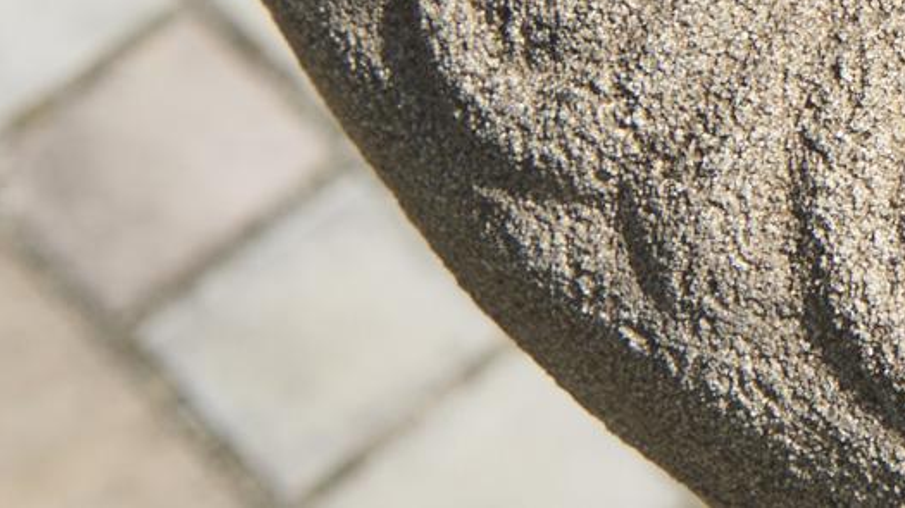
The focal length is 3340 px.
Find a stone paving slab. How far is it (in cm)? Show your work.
Pixel: (157, 162)
Opposite edges: (28, 226), (288, 99)
Span in the image = sqrt((288 - 28)**2 + (226 - 99)**2) = 289 px
Actual span ~ 11.1 cm
Distance = focal length * actual span / span in the image = 3340 * 11.1 / 289 = 128.3 cm
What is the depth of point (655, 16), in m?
0.71
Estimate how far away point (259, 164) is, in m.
1.28
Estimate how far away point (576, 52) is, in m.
0.71
